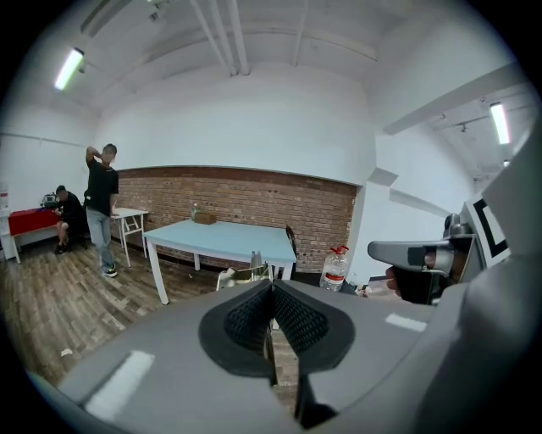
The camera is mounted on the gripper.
Query: How far off is the spot at (181, 216) from whoever took this picture?
A. 4.9 ft B. 7.5 ft
Result: A
Query: Determine whether the spot at (315, 210) or the small box at (203, 218) is closer to the camera.
A. the spot at (315, 210) B. the small box at (203, 218)
Result: B
Query: Which is farther from the spot the photo was taken from, the spot at (379, 253) or the spot at (342, 244)?
A. the spot at (379, 253) B. the spot at (342, 244)
Result: B
Query: Give the depth of the spot at (352, 214) relative to the camera.
A. 8.1 ft B. 4.9 ft C. 13.4 ft
Result: B
Query: How far off is the spot at (343, 197) from whoever took this picture?
A. 4.8 ft B. 9.1 ft C. 2.5 ft
Result: A
Query: Along the viewing direction, how far away is the spot at (208, 203)?
A. 4.9 ft B. 7.0 ft
Result: A
Query: how far the spot at (343, 197) from the small box at (203, 218)
A. 3.7 ft B. 1.7 ft C. 5.4 ft D. 2.5 ft
Result: C
